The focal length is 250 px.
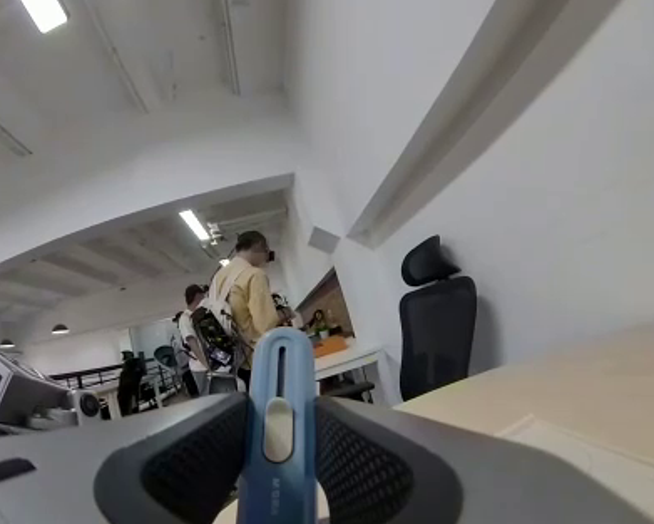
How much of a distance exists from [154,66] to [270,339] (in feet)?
9.21

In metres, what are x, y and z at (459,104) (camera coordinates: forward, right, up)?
(0.723, 0.448, 0.504)

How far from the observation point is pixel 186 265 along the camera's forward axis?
5.00m

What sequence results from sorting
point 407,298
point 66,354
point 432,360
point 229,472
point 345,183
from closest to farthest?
1. point 229,472
2. point 432,360
3. point 407,298
4. point 345,183
5. point 66,354

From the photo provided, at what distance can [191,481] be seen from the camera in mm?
59

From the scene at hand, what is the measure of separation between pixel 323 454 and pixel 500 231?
0.95m

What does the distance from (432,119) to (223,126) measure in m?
2.00

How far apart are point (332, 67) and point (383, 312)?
158.6cm

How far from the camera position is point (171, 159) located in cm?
184.8

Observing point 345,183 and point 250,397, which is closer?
point 250,397

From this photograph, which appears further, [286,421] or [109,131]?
[109,131]

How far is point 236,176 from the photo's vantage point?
194.3cm

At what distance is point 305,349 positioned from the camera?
0.388ft

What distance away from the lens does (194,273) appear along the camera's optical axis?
5.04 metres

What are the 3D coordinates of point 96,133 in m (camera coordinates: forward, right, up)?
(1.722, -2.280, 1.360)

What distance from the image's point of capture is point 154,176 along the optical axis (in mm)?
1776

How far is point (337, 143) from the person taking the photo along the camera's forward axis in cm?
152.3

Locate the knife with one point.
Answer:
(276, 452)

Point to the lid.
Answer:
(613, 477)
